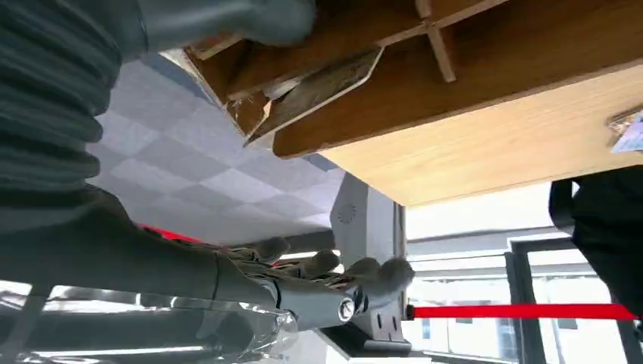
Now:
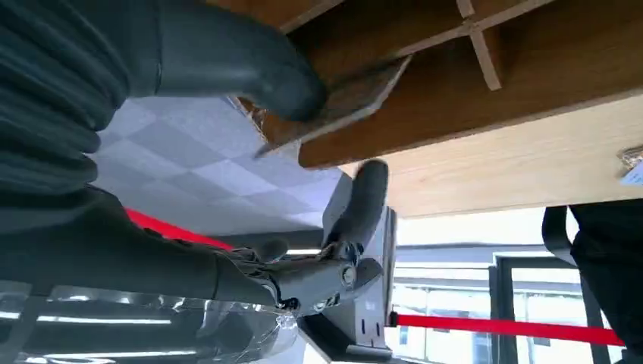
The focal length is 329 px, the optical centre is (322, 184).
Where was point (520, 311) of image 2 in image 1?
[541, 295]
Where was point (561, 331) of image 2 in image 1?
[579, 310]
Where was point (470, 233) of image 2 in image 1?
[482, 221]
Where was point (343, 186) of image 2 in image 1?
[347, 185]
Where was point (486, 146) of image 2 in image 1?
[474, 127]
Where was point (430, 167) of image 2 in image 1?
[422, 153]
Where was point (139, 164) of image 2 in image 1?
[148, 181]
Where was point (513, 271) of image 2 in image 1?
[530, 255]
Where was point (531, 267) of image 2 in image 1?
[548, 249]
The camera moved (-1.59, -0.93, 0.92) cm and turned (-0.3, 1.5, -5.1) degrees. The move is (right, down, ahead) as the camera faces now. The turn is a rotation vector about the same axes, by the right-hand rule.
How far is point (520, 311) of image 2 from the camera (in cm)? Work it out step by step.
Match in image 1: (541, 295)
Lens distortion: small
Without the rotation = (541, 295) rotated by (0.3, -1.5, 5.1) degrees = (518, 310)
Disparity in x = 518 - 520 = -2 px, too small to triangulate
Depth by eye: about 323.9 cm
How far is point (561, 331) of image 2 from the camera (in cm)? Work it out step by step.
Match in image 1: (579, 310)
Lens distortion: small
Without the rotation = (579, 310) rotated by (0.3, -1.5, 5.1) degrees = (553, 327)
Disparity in x = 553 - 561 = -8 px, too small to triangulate
Depth by eye: about 111.0 cm
